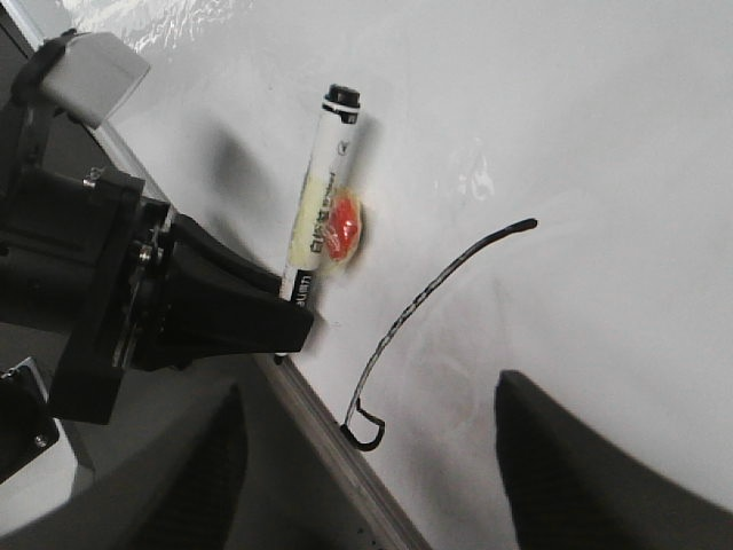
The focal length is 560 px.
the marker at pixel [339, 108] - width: 14mm
